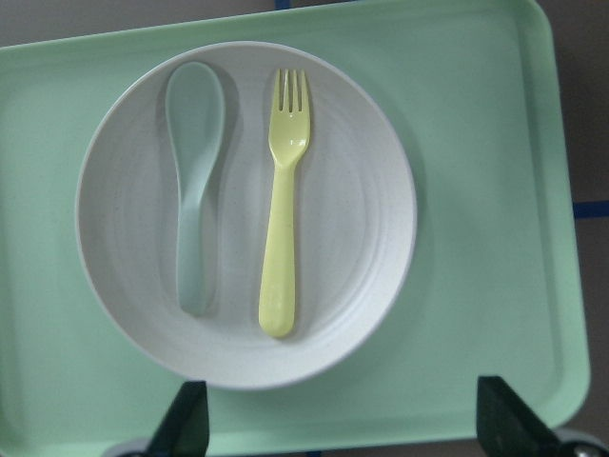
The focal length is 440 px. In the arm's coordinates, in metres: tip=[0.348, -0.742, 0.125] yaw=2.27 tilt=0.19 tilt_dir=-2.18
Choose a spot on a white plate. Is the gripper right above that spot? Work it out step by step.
White plate: pixel (356, 211)
Going straight down, the gripper lands at: (337, 340)
Gap right in the picture ≈ 0.014 m
Gap up in the picture ≈ 0.077 m
Picture right, in the arm's axes = (cos(yaw), sin(yaw)) = (cos(2.27), sin(2.27)) = (-0.644, 0.765)
Picture up, in the arm's axes = (-sin(yaw), cos(yaw)) = (-0.765, -0.644)
Move = gap right × picture right + gap up × picture up = 0.014 × (-0.644, 0.765) + 0.077 × (-0.765, -0.644) = (-0.068, -0.039) m
Goal = tip + move = (0.348, -0.742) + (-0.068, -0.039) = (0.280, -0.781) m
Length of the move = √((-0.068)² + (-0.039)²) = 0.078 m
Lined up (within 0.02 m)? 0.078 ≥ 0.02, so no
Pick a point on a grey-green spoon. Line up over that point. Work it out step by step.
Grey-green spoon: pixel (195, 109)
Going straight down, the gripper lands at: (337, 340)
Gap right in the picture ≈ -0.083 m
Gap up in the picture ≈ 0.142 m
Picture right, in the arm's axes = (cos(yaw), sin(yaw)) = (cos(2.27), sin(2.27)) = (-0.644, 0.765)
Picture up, in the arm's axes = (-sin(yaw), cos(yaw)) = (-0.765, -0.644)
Move = gap right × picture right + gap up × picture up = -0.083 × (-0.644, 0.765) + 0.142 × (-0.765, -0.644) = (-0.055, -0.155) m
Goal = tip + move = (0.348, -0.742) + (-0.055, -0.155) = (0.293, -0.897) m
Length of the move = √((-0.055)² + (-0.155)²) = 0.164 m
Already lined up (within 0.02 m)? 0.164 ≥ 0.02, so no
